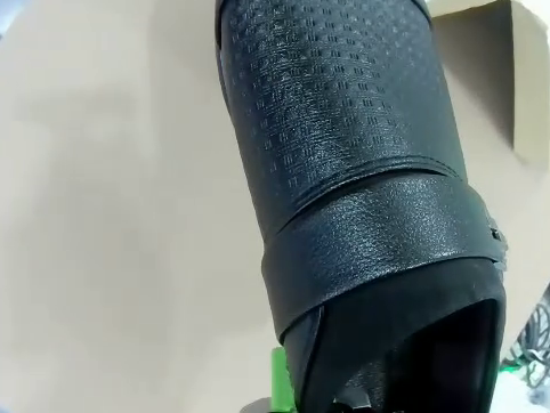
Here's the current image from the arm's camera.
Input: How far does the point at (294, 34) lie from the point of view of this shot?
Output: Roughly 4.1 inches.
Input: Which object has the greater depth, the point at (528, 330) or the point at (216, 364)?
Output: The point at (528, 330).
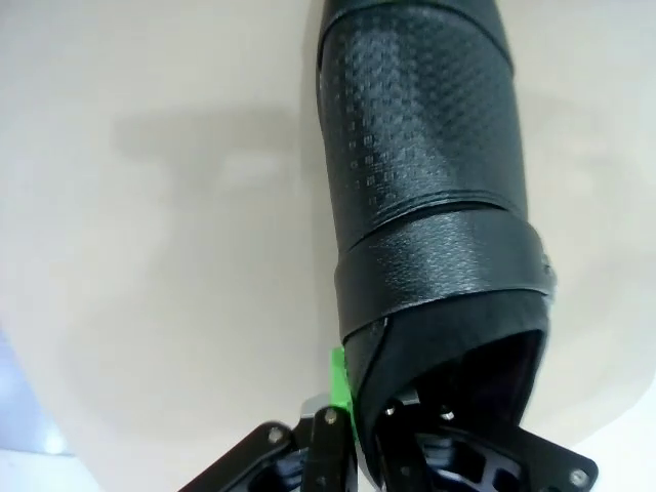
Input: How far does the point at (219, 428) lie from the point of view of this shot?
Output: Roughly 8.0 inches.
Input: Which object has the greater depth, the point at (432, 58) or the point at (54, 237)?
Output: The point at (54, 237).
